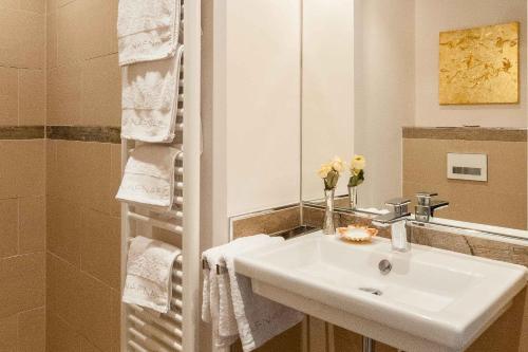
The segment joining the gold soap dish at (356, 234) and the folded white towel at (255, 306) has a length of 0.4 m.
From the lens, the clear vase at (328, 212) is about 2.1 m away.
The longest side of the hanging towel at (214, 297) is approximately 0.3 m.
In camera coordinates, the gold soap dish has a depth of 2.0 m.
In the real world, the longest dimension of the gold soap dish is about 0.1 m.
